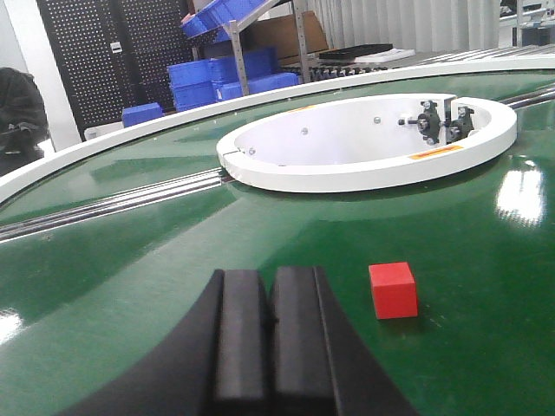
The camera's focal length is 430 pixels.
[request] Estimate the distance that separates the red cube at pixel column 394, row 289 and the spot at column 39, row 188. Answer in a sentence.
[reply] The distance separating the red cube at pixel column 394, row 289 and the spot at column 39, row 188 is roughly 95.9 centimetres.
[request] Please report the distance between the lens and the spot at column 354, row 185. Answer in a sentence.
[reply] In this image, the depth of the spot at column 354, row 185 is roughly 64.2 centimetres.
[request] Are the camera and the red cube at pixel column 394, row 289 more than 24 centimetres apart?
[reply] Yep.
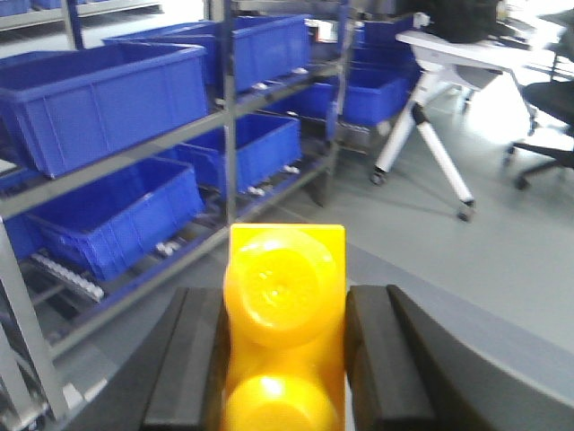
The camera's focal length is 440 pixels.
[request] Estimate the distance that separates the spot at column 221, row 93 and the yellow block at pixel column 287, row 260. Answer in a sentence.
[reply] The distance separating the spot at column 221, row 93 and the yellow block at pixel column 287, row 260 is roughly 118.0 centimetres.
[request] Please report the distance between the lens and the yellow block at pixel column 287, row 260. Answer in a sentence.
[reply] In this image, the depth of the yellow block at pixel column 287, row 260 is roughly 9.8 centimetres.
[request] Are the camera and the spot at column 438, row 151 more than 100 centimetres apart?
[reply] Yep.
